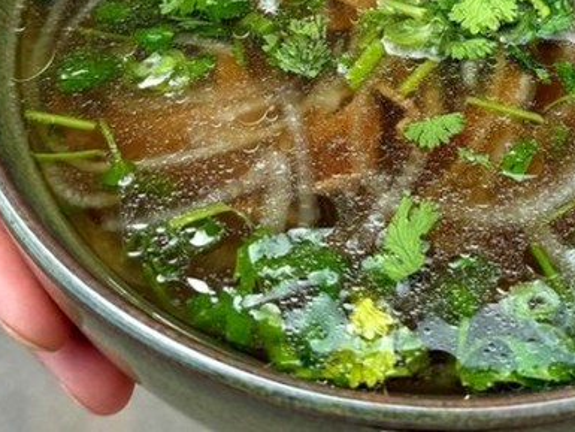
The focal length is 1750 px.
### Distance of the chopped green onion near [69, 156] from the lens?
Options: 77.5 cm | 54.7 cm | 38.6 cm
38.6 cm

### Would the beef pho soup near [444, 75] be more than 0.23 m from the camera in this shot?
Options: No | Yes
Yes

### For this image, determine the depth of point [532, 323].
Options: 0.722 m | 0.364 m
0.364 m

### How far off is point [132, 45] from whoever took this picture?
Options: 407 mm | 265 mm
407 mm

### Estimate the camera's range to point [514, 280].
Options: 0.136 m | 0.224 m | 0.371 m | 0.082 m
0.371 m

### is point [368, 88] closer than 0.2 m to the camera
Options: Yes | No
No

